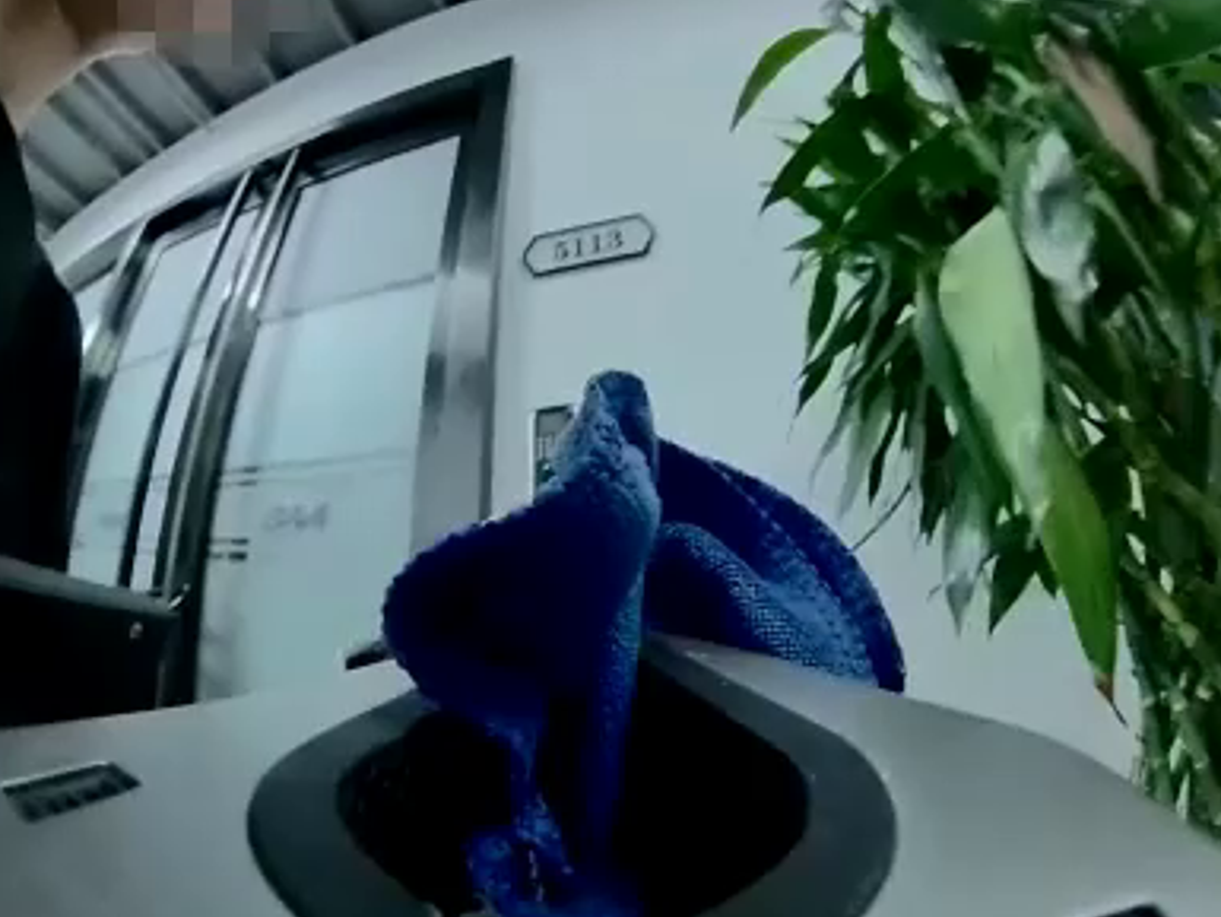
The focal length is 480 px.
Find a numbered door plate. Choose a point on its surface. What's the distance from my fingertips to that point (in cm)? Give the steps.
Where the fingertips would meet: pixel (556, 620), depth ~ 10.7 cm
Numbered door plate: pixel (620, 239), depth ~ 92.6 cm
Forward = object depth - fingertip depth = 92.6 - 10.7 = 81.9 cm
Right of the fingertips ~ 7.4 cm
Down from the fingertips ~ -36.0 cm
Straight-line distance = sqrt(forward**2 + right**2 + down**2) = sqrt(81.9**2 + 7.4**2 + (-36.0)**2) = 89.8 cm
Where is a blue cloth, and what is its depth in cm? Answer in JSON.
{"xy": [518, 623], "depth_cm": 7.7}
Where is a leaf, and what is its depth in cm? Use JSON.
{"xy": [800, 39], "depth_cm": 48.1}
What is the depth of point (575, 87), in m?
1.19
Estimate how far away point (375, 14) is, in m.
1.69
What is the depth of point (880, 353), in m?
0.39
